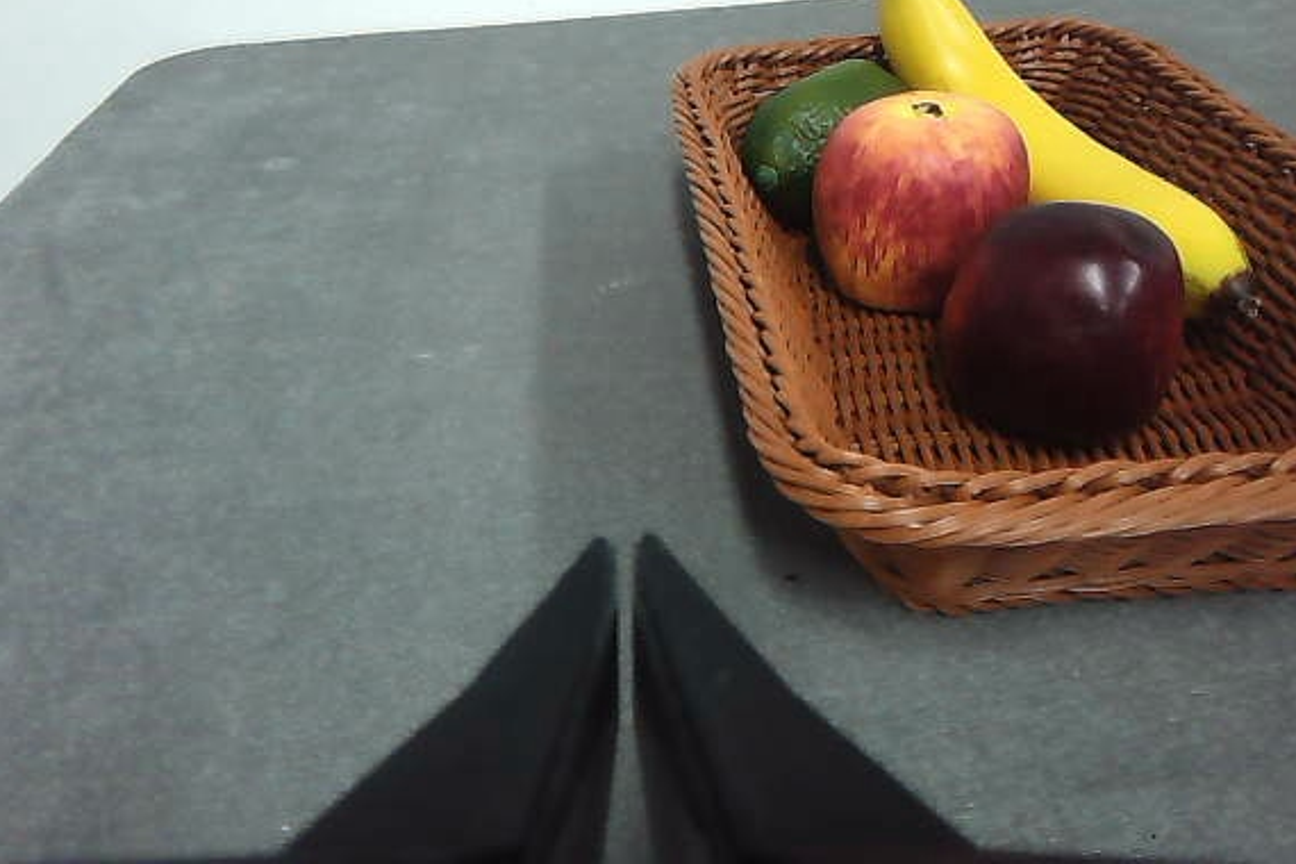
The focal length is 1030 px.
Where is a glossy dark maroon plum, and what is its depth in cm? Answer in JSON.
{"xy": [1065, 317], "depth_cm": 26.4}
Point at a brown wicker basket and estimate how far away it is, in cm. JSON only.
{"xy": [883, 433], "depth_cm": 30.3}
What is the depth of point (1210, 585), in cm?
24.8
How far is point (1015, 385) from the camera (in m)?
0.277
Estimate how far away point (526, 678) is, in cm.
8.9
